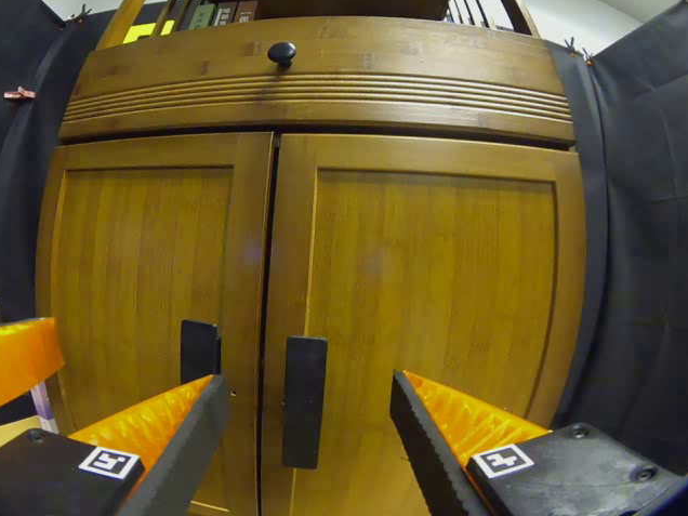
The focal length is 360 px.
What's the camera's distance to the spot at pixel (455, 286) in m? Answer: 0.276
Next, the distance between the spot at pixel (394, 123) and the spot at pixel (508, 259). Use m. Answer: 0.165
Estimate the distance from the camera to the spot at pixel (394, 123). Use m. Answer: 0.280
At what distance from the camera does the spot at pixel (82, 117) appear in m? Answer: 0.286
Let me know whether the spot at pixel (508, 259) is farther from the camera than 0.2 meters. Answer yes or no. Answer: yes
Could you estimate how far the spot at pixel (214, 94) is from the camera in m? Answer: 0.286
What's the z-distance of the spot at pixel (387, 309) from the camera in m? Answer: 0.279
